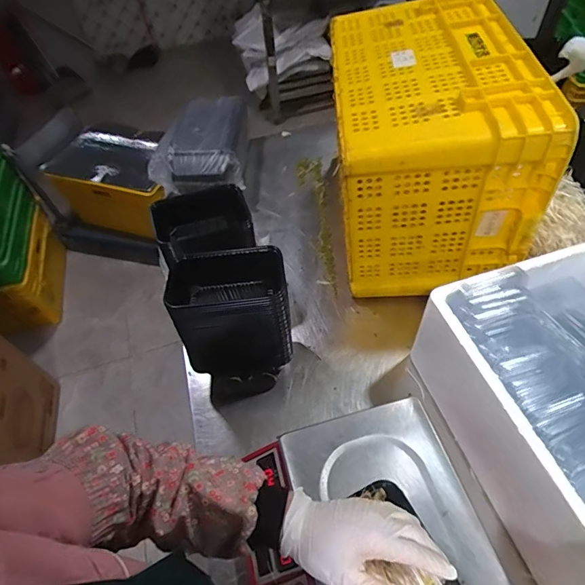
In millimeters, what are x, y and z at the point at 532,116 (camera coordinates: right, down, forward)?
(331, -243, 562)

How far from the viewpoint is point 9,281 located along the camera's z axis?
156.5 centimetres

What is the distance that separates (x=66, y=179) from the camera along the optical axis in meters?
1.677

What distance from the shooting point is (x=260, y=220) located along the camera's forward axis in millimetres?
1040

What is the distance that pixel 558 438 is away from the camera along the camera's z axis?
51.6 centimetres

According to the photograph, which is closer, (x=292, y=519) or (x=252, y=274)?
(x=292, y=519)

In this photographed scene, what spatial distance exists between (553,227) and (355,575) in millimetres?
696

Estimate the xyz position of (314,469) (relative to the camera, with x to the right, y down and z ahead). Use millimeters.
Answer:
(31, 246, 565)

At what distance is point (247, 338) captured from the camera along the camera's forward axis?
65.5 cm

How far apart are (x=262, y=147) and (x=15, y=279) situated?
1080mm

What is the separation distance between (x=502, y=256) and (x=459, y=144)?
10.87 inches

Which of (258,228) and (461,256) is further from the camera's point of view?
(258,228)

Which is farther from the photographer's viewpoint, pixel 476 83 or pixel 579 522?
pixel 476 83

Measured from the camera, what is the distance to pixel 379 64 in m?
0.746

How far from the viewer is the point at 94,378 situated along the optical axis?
1.692 meters

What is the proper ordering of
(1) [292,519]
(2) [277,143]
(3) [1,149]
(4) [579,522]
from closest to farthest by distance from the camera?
(1) [292,519] < (4) [579,522] < (2) [277,143] < (3) [1,149]

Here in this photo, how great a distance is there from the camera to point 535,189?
629mm

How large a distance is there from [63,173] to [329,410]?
1618mm

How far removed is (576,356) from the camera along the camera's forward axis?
60.1 cm

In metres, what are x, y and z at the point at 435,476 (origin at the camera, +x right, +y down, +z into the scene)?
(0.193, 0.248, 0.551)

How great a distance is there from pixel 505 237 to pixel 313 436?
1.574 ft

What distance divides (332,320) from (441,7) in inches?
26.37

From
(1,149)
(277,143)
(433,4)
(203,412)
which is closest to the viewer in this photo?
(203,412)
